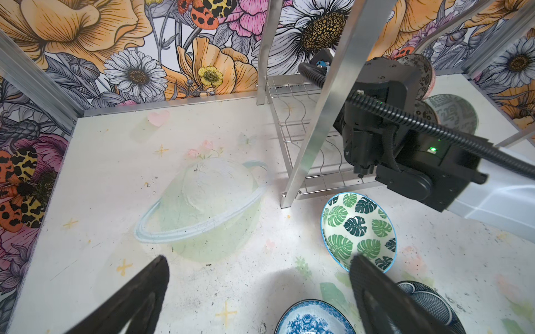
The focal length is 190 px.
For alignment with the blue floral bowl located at (313, 317), how should the TCP move across and up or down in its own frame?
3.2 inches right / 9.2 inches down
Estimate the left/right move needed to align the gripper with the green leaf bowl located at (359, 231).
7.3 inches right
Along the approach axis only, how far from the fingertips to the blue floral bowl located at (313, 317)?
3.5 inches
How far must you still advance to be level with the green leaf bowl located at (359, 231)?
7.6 inches
